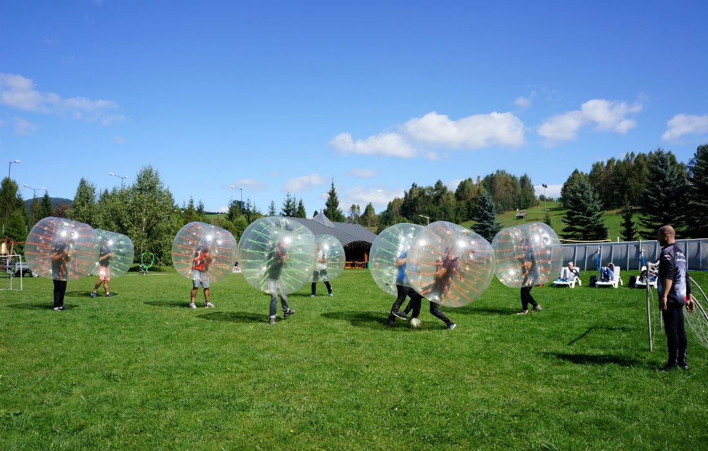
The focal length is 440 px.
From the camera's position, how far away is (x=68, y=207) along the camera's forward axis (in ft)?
209

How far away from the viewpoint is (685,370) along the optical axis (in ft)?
22.4

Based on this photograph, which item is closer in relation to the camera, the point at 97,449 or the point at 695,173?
the point at 97,449

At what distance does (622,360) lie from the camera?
7.62 m

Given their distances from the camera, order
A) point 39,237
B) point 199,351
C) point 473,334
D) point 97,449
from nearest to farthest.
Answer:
point 97,449
point 199,351
point 473,334
point 39,237

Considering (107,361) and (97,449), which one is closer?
(97,449)

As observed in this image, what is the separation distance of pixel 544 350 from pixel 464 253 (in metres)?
2.33

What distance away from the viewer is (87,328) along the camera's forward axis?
10.5 metres

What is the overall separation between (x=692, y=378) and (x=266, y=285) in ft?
26.5

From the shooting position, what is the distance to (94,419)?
5121mm

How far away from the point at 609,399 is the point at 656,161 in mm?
49322

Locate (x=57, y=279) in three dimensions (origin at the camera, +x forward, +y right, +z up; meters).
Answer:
(12.63, -8.44, -1.53)

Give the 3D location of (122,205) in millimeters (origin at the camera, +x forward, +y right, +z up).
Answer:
(45719, -23857, 2090)

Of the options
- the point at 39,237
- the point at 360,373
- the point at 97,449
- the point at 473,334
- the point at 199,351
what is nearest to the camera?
the point at 97,449

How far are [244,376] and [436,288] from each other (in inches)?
162

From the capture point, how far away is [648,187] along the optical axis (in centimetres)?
4662

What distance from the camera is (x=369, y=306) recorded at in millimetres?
14492

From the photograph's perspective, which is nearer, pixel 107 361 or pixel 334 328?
pixel 107 361

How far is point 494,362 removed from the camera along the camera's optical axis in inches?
297

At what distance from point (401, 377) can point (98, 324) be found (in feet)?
27.0

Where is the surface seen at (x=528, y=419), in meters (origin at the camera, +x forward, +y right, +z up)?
(5.15, 2.03, -2.25)

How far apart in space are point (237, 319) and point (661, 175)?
159 feet

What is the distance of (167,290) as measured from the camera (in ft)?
67.1
